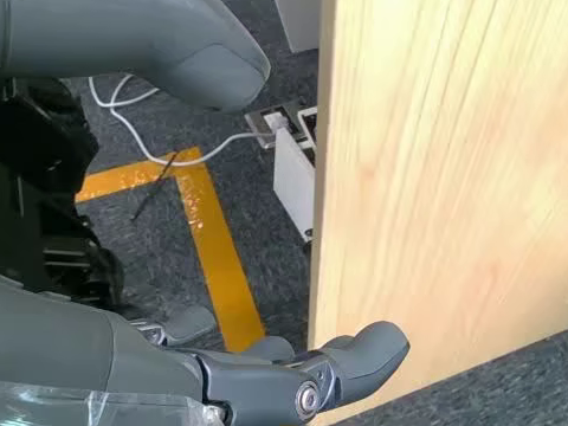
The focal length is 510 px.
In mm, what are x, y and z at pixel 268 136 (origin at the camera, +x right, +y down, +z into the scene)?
(-31, -144, 964)

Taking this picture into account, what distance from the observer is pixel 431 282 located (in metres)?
0.450

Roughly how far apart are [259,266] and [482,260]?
15.98 inches

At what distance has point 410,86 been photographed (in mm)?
262

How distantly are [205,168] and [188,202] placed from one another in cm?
8.1

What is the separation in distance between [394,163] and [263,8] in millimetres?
1042

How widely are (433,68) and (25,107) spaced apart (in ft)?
0.957

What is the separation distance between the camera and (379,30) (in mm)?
228

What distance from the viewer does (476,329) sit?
1.936 ft

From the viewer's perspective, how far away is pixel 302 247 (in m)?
0.818

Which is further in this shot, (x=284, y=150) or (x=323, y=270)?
(x=284, y=150)

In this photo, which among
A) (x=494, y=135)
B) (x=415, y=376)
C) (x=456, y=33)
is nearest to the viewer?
(x=456, y=33)

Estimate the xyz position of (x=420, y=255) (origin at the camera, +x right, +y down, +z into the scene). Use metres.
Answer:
(0.107, 0.033, 0.404)

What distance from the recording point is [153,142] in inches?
37.75

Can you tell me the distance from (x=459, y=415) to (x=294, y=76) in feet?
2.358

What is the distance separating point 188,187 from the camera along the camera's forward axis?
2.923 ft

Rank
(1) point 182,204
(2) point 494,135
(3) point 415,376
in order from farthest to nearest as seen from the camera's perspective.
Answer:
(1) point 182,204 > (3) point 415,376 > (2) point 494,135

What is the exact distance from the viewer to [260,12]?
1.221m

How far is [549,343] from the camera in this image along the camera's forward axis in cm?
72.8

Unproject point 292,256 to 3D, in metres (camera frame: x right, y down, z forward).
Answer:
(0.014, 0.068, 0.810)

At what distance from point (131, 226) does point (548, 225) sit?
62.2cm

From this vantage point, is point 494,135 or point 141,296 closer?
point 494,135

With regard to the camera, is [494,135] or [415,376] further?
[415,376]
